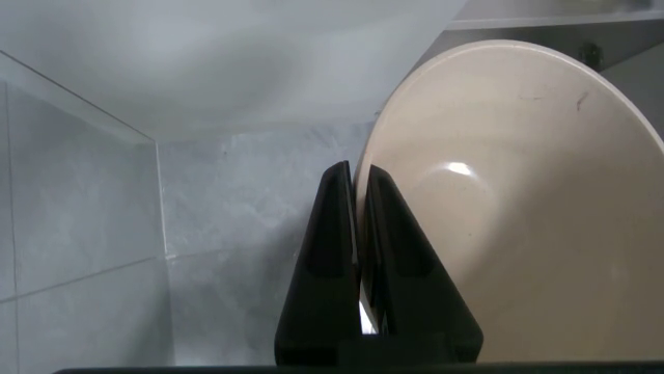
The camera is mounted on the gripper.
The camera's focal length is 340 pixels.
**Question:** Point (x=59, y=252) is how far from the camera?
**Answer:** ~37.3 cm.

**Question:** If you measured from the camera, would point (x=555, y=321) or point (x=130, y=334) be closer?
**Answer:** Point (x=555, y=321).

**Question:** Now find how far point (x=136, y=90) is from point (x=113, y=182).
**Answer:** ~20.3 cm.

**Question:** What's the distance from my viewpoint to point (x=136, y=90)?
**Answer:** ~36.8 cm.

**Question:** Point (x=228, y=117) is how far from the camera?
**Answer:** ~49.7 cm.

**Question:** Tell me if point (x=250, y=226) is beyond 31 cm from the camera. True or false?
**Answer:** True.

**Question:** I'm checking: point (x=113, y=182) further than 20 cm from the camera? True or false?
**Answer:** True.

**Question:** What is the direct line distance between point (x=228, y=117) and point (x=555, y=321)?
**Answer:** ~45.9 cm.

